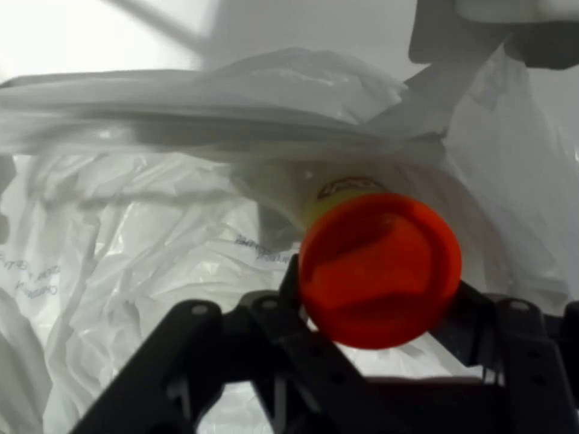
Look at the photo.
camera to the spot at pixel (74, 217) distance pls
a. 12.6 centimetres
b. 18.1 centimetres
b

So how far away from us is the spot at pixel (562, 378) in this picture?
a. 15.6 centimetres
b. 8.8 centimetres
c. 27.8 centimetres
b

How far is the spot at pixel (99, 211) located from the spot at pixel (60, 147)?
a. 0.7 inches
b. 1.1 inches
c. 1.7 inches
b

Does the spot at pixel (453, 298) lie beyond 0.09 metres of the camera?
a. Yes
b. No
a

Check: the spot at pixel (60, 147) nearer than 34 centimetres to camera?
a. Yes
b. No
a

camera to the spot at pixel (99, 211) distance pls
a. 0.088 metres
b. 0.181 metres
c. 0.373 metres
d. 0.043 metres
b

